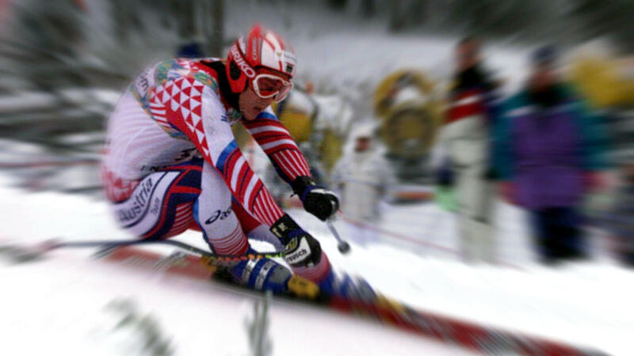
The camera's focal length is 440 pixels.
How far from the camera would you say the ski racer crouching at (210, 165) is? Depth: 6 feet.
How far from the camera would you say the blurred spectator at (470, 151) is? Depth: 10 feet.
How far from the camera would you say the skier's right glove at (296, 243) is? Depth: 5 feet.
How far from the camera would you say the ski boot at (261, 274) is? Depth: 6 feet.
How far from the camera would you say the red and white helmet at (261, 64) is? Depth: 5 feet.
